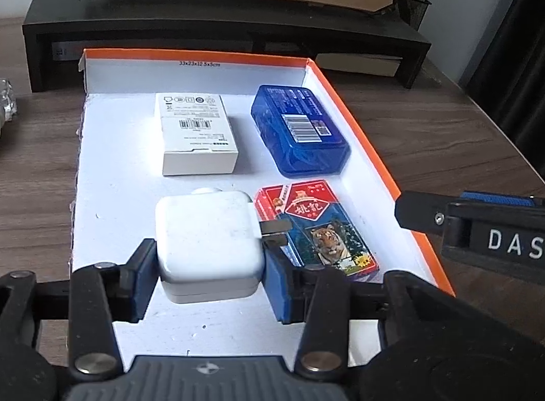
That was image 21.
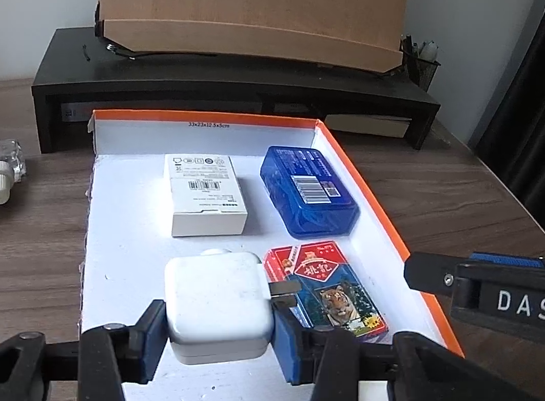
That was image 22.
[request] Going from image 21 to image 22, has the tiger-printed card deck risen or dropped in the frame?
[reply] dropped
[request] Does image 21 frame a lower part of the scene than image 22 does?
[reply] yes
